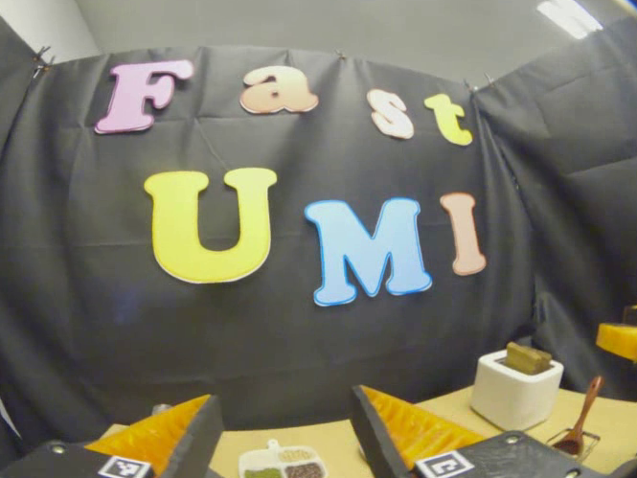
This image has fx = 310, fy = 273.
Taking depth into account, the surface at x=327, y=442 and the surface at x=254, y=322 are 39.8 cm apart.
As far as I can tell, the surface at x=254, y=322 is 73.4 cm from the camera.
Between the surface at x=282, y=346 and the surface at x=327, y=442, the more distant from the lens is the surface at x=282, y=346.
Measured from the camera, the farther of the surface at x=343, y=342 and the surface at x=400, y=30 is the surface at x=400, y=30.
